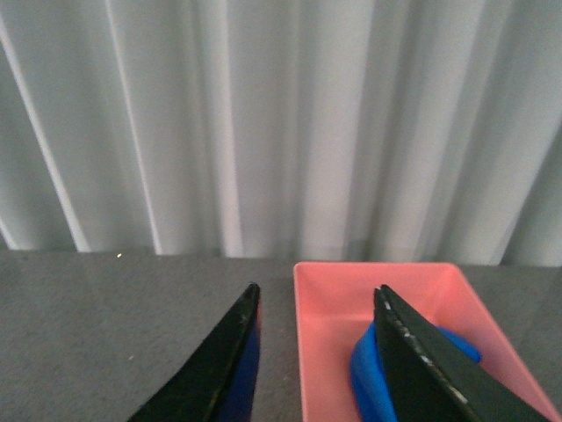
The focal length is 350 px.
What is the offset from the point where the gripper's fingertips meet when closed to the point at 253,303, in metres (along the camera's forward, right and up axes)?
(-0.013, -0.015, 0.000)

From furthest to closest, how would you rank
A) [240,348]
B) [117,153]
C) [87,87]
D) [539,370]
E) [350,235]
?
[350,235] > [117,153] > [87,87] > [539,370] > [240,348]

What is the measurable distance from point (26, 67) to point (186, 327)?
1.473ft

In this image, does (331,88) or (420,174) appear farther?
(420,174)

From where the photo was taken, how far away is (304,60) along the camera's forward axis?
522 mm

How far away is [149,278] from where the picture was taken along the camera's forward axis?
64.5cm

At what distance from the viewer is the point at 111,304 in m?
0.587

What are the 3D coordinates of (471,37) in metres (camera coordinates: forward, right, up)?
(0.467, 0.256, 0.240)

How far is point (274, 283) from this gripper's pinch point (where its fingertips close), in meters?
0.543

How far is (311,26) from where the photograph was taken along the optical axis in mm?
494

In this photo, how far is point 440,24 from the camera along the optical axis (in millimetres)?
478

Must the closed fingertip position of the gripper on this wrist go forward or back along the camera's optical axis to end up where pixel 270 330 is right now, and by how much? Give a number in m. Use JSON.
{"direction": "forward", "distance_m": 0.439}

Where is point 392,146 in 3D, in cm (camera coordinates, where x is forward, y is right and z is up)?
(59.4, 18.9, 11.7)

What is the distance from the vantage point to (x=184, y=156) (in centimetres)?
61.4

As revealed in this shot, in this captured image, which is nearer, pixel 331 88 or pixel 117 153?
pixel 331 88

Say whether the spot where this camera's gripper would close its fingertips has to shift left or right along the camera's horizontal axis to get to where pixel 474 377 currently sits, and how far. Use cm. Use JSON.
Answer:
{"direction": "right", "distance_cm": 2.8}

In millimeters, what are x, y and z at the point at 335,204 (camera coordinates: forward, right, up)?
(637, 98, 20)

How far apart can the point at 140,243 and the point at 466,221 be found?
65.3 cm

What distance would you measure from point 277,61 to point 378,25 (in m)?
0.152

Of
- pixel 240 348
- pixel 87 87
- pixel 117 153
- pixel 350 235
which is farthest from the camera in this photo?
pixel 350 235

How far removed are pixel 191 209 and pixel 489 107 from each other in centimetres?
54.1

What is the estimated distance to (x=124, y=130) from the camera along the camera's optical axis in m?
0.585

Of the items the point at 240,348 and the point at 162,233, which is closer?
the point at 240,348

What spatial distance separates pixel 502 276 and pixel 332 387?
41.8cm

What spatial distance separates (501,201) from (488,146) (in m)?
0.101

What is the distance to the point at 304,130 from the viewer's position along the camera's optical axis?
1.899 ft

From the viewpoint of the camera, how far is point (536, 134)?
0.529 m
